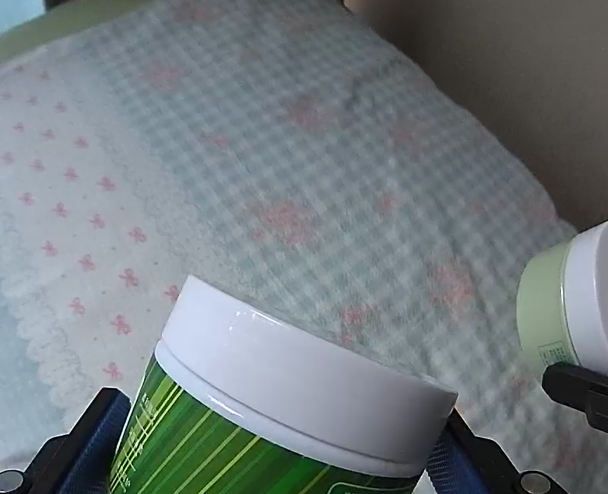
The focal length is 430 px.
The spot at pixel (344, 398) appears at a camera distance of 66 mm.
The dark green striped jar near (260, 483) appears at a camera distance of 63 mm.
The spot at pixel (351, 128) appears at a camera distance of 405 mm.
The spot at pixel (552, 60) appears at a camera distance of 465 mm.
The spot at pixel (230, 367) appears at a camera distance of 67 mm.
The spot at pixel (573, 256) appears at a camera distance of 142 mm.
